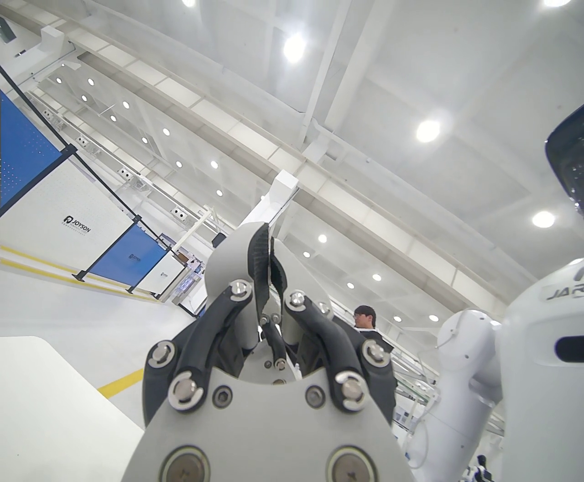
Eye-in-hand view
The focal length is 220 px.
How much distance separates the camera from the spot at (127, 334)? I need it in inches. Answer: 90.7 inches.
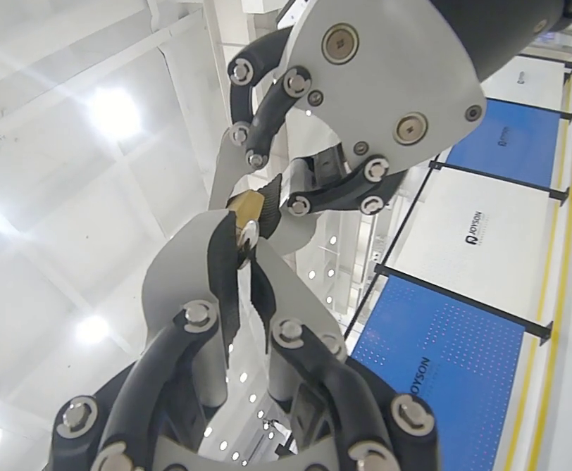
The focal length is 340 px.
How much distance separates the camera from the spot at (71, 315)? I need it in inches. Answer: 318.3 inches.
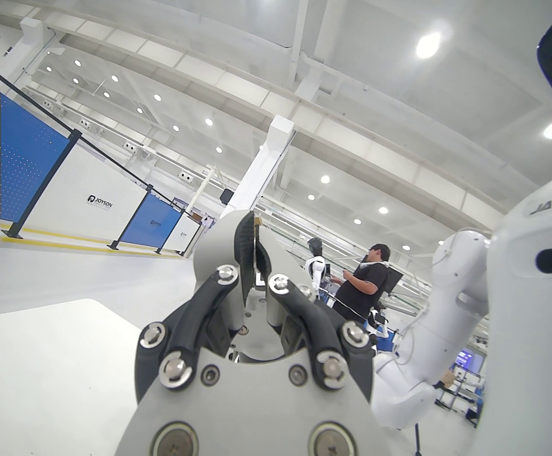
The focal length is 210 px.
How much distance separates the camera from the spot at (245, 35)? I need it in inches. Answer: 190.8 inches.
